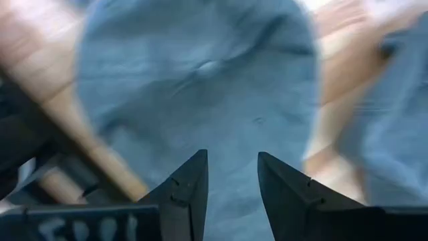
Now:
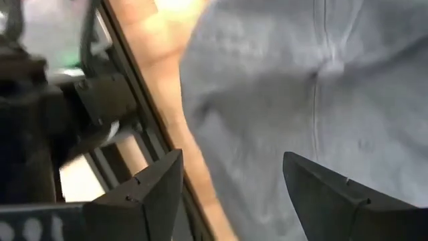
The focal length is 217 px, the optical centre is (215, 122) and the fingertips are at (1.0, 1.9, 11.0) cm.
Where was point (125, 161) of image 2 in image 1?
[52, 197]
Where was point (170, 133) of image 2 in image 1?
[92, 158]
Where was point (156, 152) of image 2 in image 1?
[85, 180]
